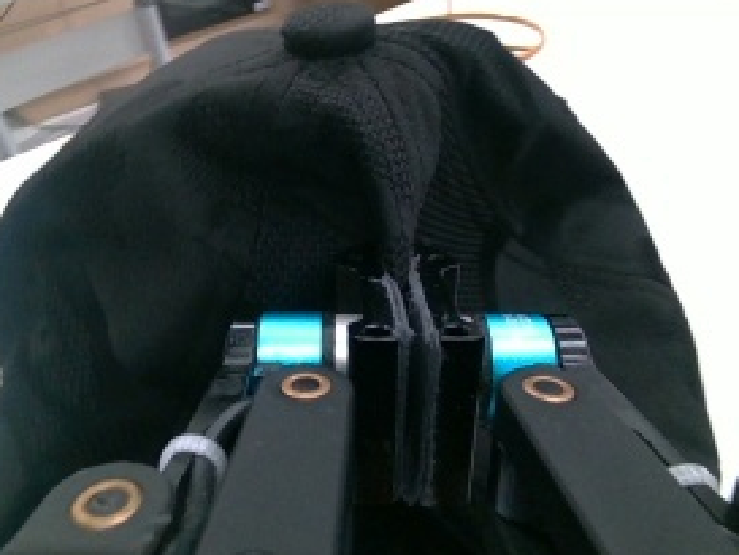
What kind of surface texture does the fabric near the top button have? A bumpy, woven mesh-like texture
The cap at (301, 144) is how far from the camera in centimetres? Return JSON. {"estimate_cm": 9.3}
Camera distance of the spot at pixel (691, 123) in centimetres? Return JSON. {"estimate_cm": 34.9}
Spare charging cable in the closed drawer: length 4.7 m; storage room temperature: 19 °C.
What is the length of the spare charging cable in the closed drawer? The spare charging cable is 4.7 m long.
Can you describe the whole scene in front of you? A black cap with a button on top fills most of the view, and your gripper's two jaws are close together at the front of it, with fabric bunched up near their tips. Your gripper has dark arms with bright blue metallic parts. Behind the cap is a bright white surface, with a thin orange loop and some grey and brown shapes in the background.
